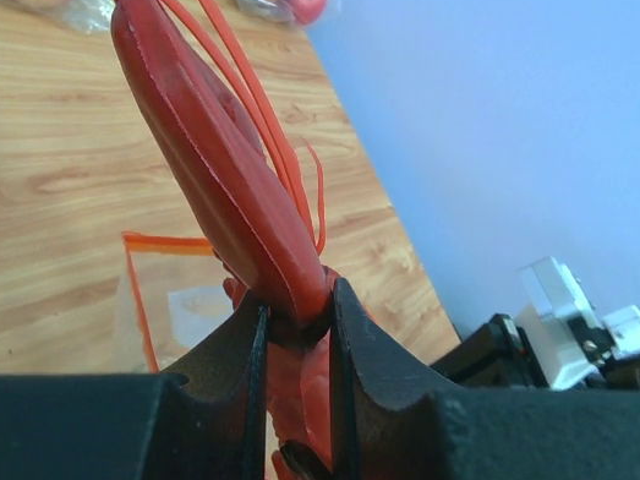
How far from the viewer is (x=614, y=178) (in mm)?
687

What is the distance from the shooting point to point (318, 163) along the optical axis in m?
0.66

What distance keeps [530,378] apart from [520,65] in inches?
22.73

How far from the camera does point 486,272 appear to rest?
2.666ft

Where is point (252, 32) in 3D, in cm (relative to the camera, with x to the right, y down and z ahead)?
(-9.9, -30.6, 69.4)

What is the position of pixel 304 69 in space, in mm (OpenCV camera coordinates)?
(-26, -276, 765)

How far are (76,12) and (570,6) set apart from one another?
2.092 ft

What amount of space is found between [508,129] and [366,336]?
731 mm

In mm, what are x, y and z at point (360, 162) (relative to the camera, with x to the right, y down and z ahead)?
(65, -126, 778)

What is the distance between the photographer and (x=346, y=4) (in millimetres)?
833

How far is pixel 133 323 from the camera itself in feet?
1.23

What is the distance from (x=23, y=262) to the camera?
330 mm

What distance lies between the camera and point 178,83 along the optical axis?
98mm

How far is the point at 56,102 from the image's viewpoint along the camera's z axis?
401mm

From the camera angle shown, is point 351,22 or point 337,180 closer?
point 337,180

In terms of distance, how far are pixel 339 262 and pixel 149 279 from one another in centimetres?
27.7

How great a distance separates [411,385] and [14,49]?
45.6cm

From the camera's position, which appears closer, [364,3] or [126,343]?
[126,343]

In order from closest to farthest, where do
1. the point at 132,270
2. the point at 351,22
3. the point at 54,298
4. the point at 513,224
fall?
the point at 54,298 < the point at 132,270 < the point at 513,224 < the point at 351,22

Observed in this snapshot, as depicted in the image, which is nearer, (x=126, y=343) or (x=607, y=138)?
(x=126, y=343)

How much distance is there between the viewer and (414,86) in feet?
2.64

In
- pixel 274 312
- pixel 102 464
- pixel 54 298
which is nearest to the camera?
pixel 102 464

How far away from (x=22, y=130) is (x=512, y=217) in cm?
68.0
